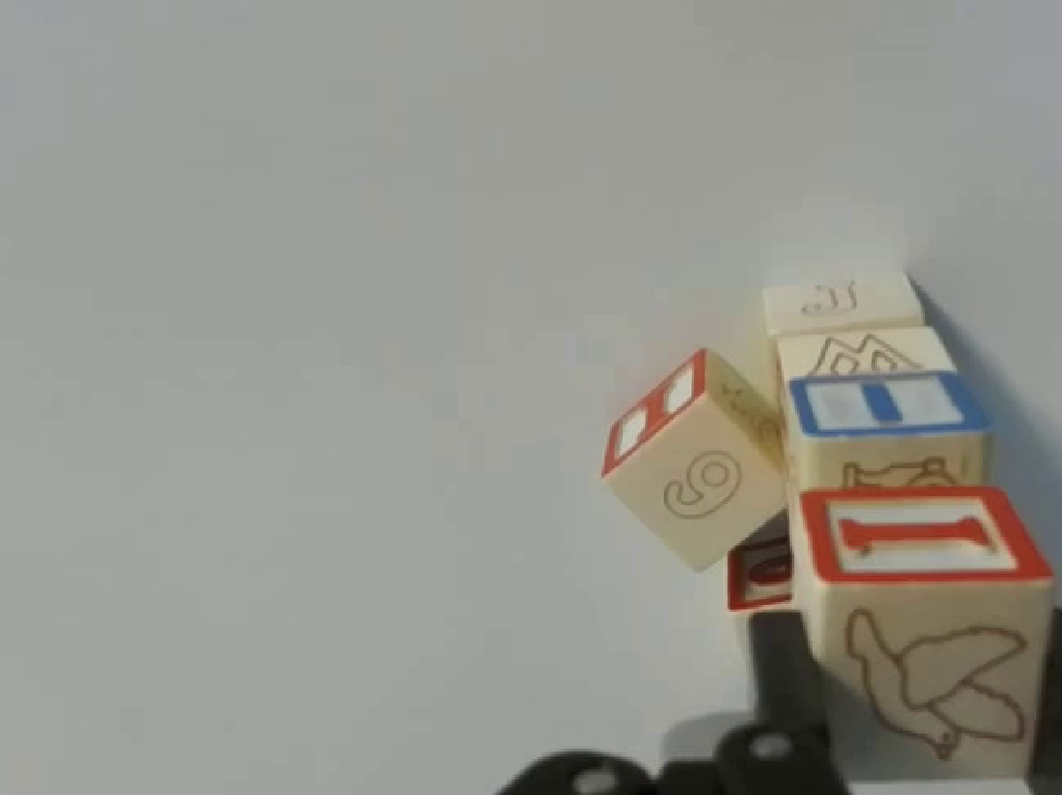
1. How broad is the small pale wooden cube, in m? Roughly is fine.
0.03 meters
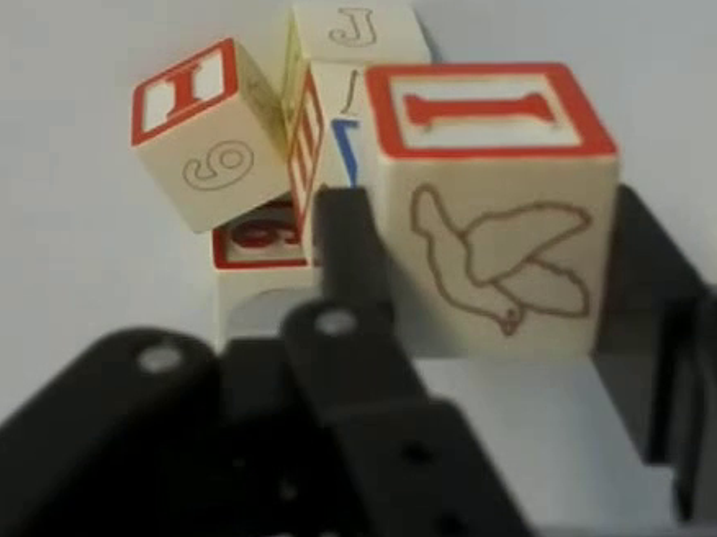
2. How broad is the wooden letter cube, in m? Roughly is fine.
0.03 meters
